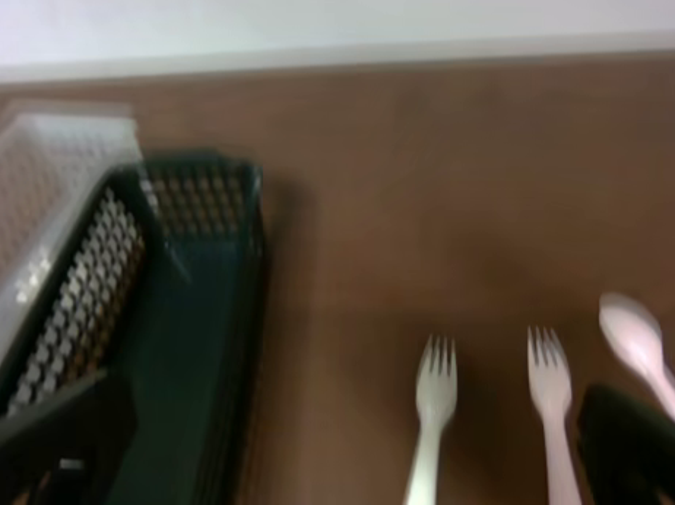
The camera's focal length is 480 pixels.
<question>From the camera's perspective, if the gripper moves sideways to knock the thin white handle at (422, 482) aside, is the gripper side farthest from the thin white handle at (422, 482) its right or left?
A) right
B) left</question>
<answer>B)</answer>
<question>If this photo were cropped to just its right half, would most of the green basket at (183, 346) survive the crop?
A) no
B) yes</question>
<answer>A)</answer>
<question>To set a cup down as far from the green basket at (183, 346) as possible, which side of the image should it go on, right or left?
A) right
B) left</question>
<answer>A)</answer>
